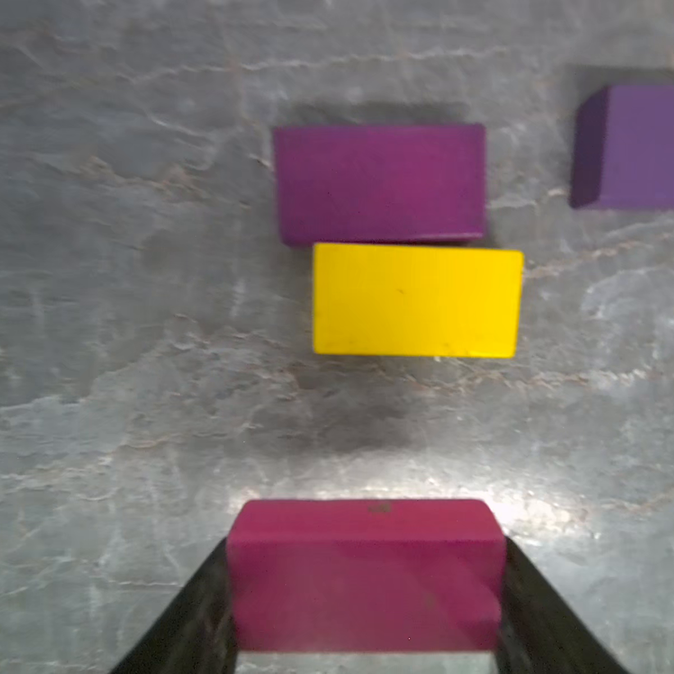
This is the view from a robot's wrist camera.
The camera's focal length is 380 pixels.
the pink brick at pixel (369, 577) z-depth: 3.2 in.
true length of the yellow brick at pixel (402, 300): 2.4 in.
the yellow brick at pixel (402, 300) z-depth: 4.3 in.
